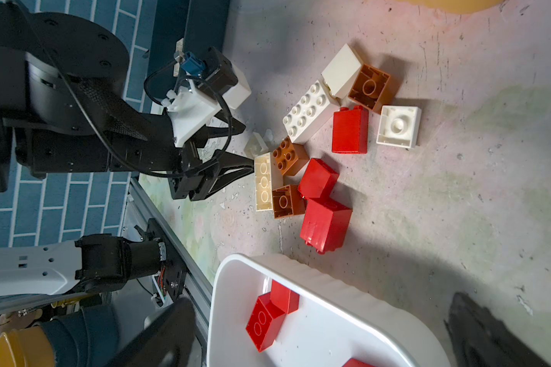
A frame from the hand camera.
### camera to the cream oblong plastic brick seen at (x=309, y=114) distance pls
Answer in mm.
285mm.

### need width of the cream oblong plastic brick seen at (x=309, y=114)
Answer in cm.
3.8cm.

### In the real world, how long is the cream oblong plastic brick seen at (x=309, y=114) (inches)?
2.6in.

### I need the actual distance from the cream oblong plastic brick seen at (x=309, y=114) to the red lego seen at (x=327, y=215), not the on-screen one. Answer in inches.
4.1in.

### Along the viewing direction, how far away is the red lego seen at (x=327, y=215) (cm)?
24.0cm.

